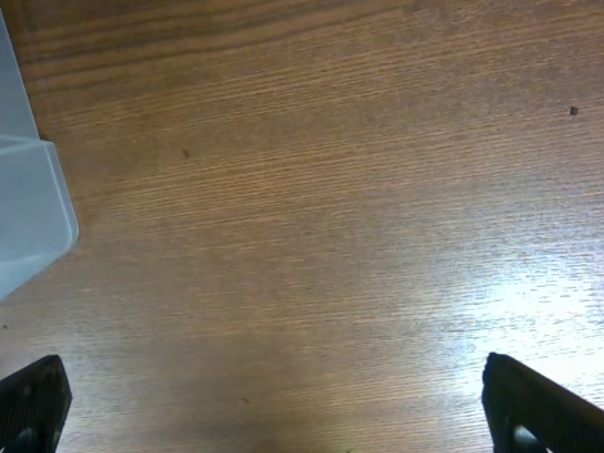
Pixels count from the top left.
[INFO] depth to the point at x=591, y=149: 251 mm
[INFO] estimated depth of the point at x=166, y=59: 243 mm
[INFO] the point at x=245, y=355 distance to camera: 286 mm
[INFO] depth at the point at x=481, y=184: 256 mm
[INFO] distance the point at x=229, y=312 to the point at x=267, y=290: 30 mm
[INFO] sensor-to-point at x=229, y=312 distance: 279 mm
